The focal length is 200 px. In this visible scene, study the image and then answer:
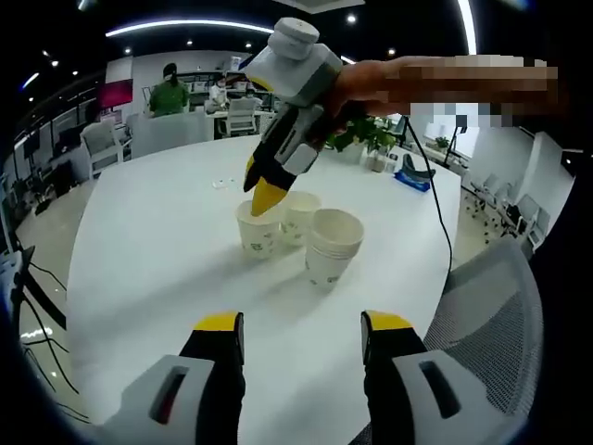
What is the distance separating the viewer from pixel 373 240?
0.411 meters

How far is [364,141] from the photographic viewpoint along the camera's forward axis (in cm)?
82.8

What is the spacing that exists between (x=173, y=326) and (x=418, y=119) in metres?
5.845

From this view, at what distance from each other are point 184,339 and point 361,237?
26.7 cm

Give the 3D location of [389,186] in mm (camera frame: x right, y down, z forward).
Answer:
(338, -140, 701)

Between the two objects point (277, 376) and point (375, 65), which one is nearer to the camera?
point (375, 65)

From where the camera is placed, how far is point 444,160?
8.327ft

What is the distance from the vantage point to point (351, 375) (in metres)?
0.183

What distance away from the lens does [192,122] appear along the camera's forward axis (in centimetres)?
86.9

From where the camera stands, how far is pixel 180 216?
0.393 meters

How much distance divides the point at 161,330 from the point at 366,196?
61.4 cm

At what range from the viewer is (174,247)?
0.315m

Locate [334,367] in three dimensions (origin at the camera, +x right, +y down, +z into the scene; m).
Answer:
(0.039, 0.178, 0.192)

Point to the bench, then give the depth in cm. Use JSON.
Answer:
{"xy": [148, 249], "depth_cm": 29.5}

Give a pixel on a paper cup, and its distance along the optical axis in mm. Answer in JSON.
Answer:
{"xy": [258, 225], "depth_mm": 268}

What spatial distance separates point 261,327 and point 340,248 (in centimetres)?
14.5

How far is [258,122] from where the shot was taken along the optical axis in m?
2.938

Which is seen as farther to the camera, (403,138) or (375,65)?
(403,138)

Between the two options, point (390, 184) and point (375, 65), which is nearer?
point (375, 65)
